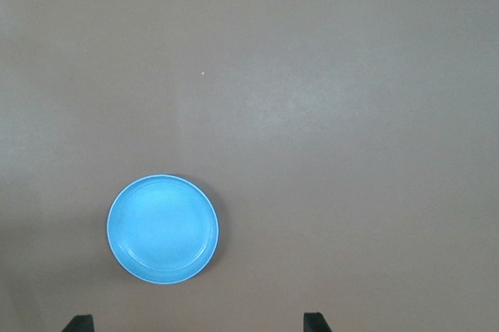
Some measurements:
**Question:** Give your best guess for how wide the light-blue plate is. Roughly is fine. Reply in plain English.
**Answer:** I'd estimate 0.20 m.

**Question:** What depth does the camera see the light-blue plate at? Roughly is fine. Reply in plain English.
**Answer:** The depth is 0.64 m.

